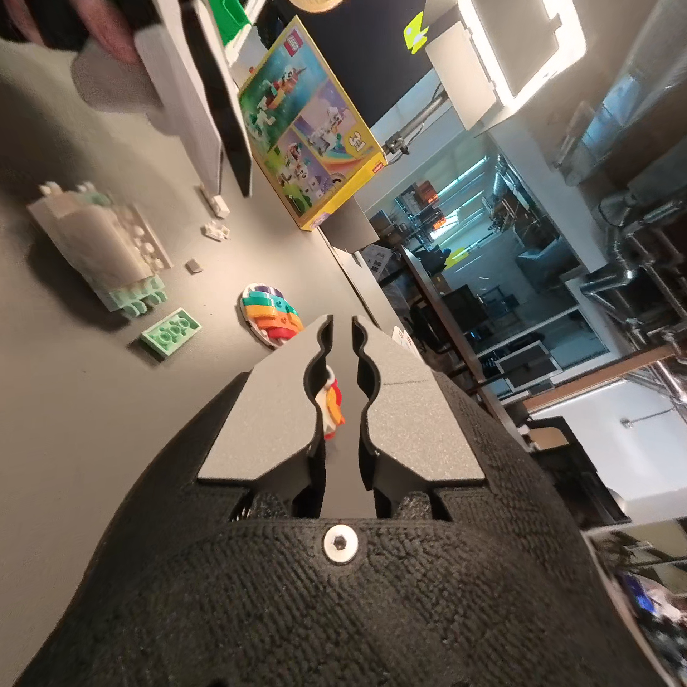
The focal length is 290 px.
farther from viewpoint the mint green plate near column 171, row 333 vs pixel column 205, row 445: The mint green plate near column 171, row 333
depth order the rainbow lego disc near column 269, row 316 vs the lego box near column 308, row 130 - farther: The lego box
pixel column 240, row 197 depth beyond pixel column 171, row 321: 6 in
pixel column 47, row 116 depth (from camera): 7 in
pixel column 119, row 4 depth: 5 in
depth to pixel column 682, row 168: 95 in
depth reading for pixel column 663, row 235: 130 in
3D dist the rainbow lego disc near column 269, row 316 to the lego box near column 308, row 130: 12 in
